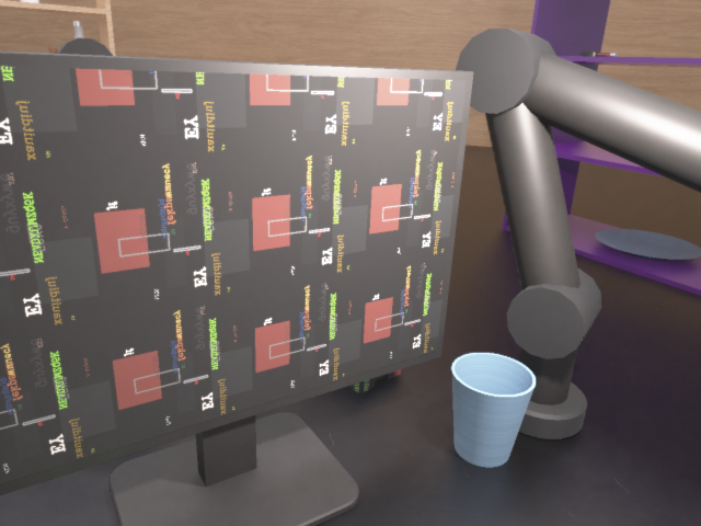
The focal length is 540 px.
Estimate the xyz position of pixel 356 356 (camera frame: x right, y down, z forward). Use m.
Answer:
(0.007, 0.101, 0.584)

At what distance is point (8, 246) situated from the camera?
0.37 meters

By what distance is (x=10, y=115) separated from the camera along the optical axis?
0.35m

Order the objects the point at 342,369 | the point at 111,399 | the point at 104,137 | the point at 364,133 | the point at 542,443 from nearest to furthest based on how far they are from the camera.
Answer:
the point at 104,137
the point at 111,399
the point at 364,133
the point at 342,369
the point at 542,443

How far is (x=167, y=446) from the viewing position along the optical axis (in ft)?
2.01

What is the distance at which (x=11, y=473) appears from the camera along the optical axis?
0.42 metres

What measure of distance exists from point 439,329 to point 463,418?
0.349 feet

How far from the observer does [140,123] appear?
1.295 ft

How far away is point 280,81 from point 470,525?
0.45 meters

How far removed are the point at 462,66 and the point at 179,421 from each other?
1.530ft

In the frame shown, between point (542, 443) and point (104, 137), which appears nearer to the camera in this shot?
point (104, 137)

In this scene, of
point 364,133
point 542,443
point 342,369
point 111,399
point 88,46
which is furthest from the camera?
point 88,46

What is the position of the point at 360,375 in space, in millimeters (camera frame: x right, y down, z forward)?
(12, 124, 597)

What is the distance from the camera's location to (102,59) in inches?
14.54

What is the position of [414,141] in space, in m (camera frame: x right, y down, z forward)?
(0.064, -0.120, 0.534)

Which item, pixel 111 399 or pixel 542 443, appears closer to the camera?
pixel 111 399

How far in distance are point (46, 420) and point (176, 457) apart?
0.18 meters

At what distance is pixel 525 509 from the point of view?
0.55m

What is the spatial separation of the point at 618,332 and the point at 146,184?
830 mm

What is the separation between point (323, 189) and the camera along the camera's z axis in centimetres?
49.5

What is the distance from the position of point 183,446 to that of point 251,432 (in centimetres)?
10.1

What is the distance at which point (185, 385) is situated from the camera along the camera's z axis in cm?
48.3
